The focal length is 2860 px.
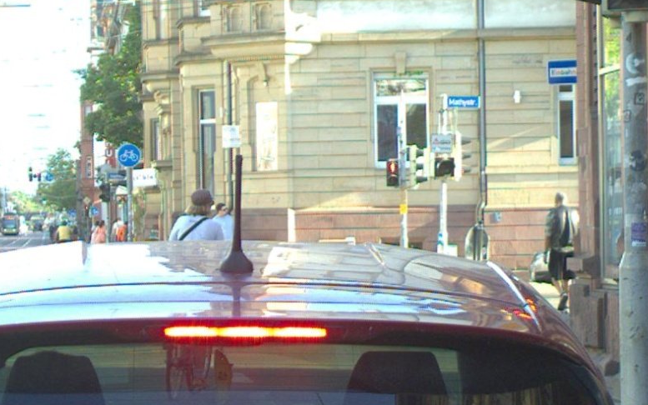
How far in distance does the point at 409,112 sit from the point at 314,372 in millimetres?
64294

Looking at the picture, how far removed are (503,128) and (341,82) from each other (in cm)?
367

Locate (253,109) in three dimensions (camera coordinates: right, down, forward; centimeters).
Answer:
(-170, -220, 6827)

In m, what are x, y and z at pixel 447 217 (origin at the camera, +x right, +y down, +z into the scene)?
(2.70, 0.33, 62.74)

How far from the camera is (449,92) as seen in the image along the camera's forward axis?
63000 mm

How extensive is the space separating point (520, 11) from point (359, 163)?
482 cm

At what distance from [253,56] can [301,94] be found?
1.45 m

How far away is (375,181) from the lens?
206ft

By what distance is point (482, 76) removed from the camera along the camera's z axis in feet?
206

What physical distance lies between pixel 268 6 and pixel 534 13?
5.87 metres

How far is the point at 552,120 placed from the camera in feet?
205

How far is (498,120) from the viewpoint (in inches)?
2469

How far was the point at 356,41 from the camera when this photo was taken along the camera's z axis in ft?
206

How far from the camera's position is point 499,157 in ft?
206

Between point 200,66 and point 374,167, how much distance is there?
51.1 feet

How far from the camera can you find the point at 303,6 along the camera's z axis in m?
62.4

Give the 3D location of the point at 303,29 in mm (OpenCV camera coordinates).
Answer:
(-459, -3740, 62294)

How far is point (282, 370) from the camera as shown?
176 inches
